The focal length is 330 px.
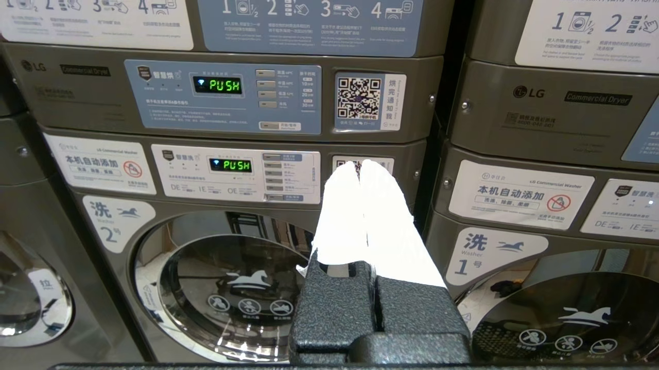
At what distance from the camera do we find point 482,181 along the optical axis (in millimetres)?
522

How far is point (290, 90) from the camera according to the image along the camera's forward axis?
477mm

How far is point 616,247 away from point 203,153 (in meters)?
0.700

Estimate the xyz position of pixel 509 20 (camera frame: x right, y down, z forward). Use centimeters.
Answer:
(21.9, -20.0, 40.1)

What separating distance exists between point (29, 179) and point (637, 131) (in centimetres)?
102.0

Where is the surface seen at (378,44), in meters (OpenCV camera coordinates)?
(0.064, -0.186, 0.440)

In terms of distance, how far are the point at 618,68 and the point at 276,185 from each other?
19.56 inches

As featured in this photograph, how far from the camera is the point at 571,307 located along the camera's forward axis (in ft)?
2.140

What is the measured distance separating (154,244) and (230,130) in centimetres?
34.1

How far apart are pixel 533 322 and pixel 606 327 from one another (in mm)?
146

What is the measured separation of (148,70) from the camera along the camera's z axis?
47.4 cm

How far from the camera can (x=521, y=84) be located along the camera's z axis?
1.420ft

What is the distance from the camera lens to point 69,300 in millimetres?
828

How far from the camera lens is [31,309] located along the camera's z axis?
859 millimetres

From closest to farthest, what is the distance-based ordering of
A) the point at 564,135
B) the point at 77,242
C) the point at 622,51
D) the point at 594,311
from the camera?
the point at 622,51, the point at 564,135, the point at 594,311, the point at 77,242

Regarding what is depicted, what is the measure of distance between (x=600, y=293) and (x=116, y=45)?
91.6 cm

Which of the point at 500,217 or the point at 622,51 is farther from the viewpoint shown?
the point at 500,217

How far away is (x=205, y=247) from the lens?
687mm

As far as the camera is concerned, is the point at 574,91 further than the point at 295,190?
No

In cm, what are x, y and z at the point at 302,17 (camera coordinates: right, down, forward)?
(-3.5, -21.4, 42.4)

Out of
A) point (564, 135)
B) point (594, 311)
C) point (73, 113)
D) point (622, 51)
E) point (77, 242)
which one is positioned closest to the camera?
point (622, 51)

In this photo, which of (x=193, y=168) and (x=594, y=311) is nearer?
(x=193, y=168)

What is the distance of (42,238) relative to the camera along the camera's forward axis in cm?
72.2
